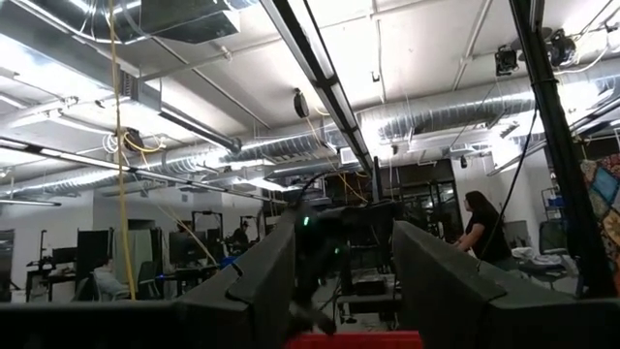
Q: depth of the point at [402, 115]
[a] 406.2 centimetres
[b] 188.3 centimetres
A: a
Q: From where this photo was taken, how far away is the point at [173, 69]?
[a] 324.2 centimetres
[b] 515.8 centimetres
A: a
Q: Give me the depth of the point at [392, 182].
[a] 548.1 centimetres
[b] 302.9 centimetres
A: a
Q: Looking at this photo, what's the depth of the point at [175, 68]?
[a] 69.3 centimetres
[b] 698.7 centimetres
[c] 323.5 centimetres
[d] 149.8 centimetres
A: c
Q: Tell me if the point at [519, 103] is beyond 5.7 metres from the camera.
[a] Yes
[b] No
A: b
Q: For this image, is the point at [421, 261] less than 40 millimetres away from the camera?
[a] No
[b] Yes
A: a
